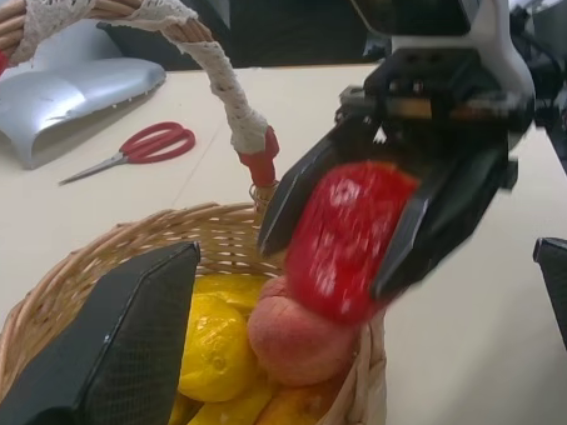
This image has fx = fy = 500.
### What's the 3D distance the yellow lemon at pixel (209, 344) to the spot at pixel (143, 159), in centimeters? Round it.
43 cm

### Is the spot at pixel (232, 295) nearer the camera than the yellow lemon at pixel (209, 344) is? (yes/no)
no

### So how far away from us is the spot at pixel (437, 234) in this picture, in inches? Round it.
6 in

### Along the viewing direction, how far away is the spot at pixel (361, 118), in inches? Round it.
8 in

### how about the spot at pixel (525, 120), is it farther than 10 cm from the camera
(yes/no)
yes

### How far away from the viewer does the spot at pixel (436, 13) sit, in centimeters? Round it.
16 cm

